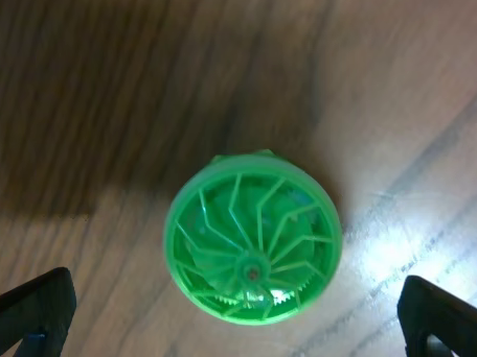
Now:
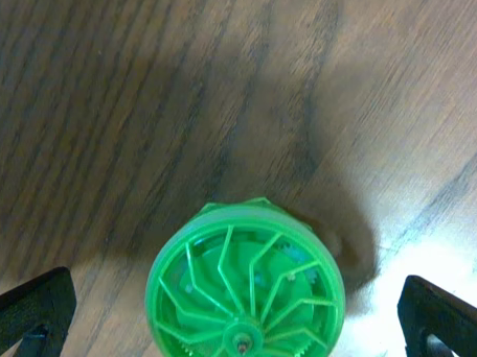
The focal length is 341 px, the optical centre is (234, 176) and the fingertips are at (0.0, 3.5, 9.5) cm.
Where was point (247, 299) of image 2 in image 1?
[256, 237]
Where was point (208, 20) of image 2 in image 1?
out of view
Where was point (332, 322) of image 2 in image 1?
[330, 257]
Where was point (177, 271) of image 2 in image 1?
[191, 215]
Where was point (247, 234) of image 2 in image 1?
[254, 180]
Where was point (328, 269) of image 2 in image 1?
[328, 211]
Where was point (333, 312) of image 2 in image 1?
[331, 249]
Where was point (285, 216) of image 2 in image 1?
[288, 164]
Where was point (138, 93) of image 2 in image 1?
[150, 52]
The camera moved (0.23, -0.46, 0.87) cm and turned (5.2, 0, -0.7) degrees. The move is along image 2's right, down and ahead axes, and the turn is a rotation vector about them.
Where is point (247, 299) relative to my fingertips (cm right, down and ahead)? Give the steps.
Same point in image 1: (256, 237)
Lens distortion: small
Corrected for the turn = (256, 237) rotated by (-5.2, 0, 0.7) degrees = (256, 270)
Shift in y = 270 − 299 = -29 px
Pixels from centre = 270 − 176 = 94 px
Depth = (focal length × move down − pixels from centre × move ahead) / shift = (341 × (-0.46) − 94 × 0.87) / (-29) = (-156.86 − 81.78) / (-29) = -238.64 / (-29) = 8.2 cm
Right of the camera = (x − centre x) × depth / focal length = (247 − 234) × 8.2 / 341 = 0.3 cm
Down from the camera = (y − centre y) × depth / focal length = (299 − 176) × 8.2 / 341 = 3.0 cm
Offset = (right, down, depth) − fingertips = (0.3, 3.0, 8.2) − (0.0, 3.5, 9.5) = (0.3, -0.5, -1.3) cm
If I closed now, would that point be between the fingertips? yes
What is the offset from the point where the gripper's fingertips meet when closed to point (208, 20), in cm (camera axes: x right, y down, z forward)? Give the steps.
Same point in image 1: out of view, so can't triangulate
Depth by eye ≈ 9.8 cm
Right of the camera = (x − centre x) × depth / focal length = (208 − 234) × 9.8 / 341 = -0.7 cm
Down from the camera = (y − centre y) × depth / focal length = (20 − 176) × 9.8 / 341 = -4.5 cm
Offset = (right, down, depth) − fingertips = (-0.7, -4.5, 9.8) − (0.0, 3.5, 9.5) = (-0.7, -8.0, 0.3) cm
If I closed now, would that point be between the fingertips? no
